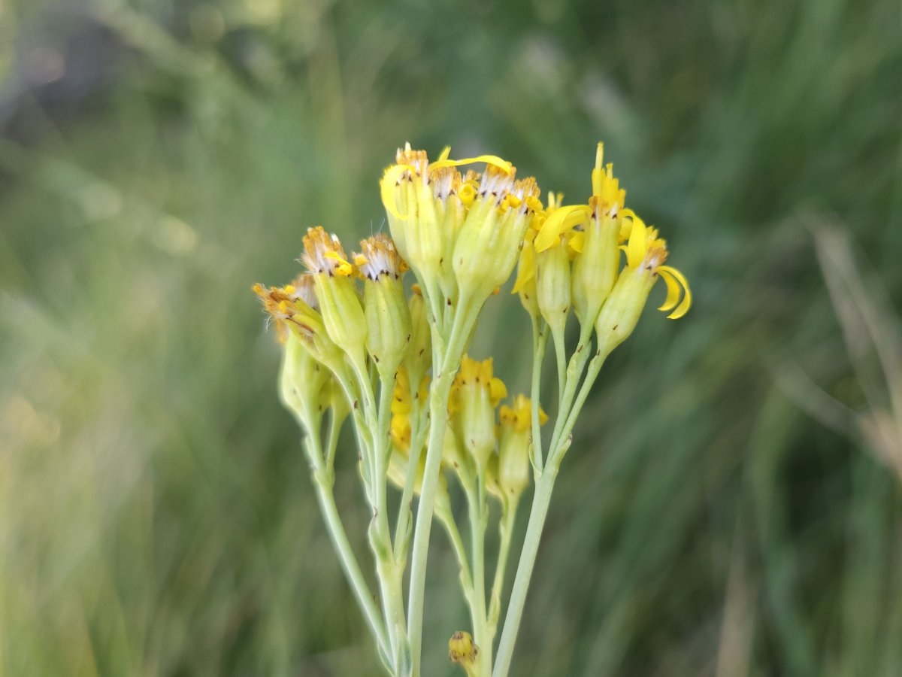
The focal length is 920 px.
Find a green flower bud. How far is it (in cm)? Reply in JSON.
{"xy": [384, 303], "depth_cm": 7.6}
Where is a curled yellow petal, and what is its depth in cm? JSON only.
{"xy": [473, 159], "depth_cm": 7.7}
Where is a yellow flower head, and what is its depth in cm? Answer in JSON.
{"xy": [476, 407], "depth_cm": 8.2}
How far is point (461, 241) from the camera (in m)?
0.07
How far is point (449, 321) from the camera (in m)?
0.08
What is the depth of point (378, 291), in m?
0.08
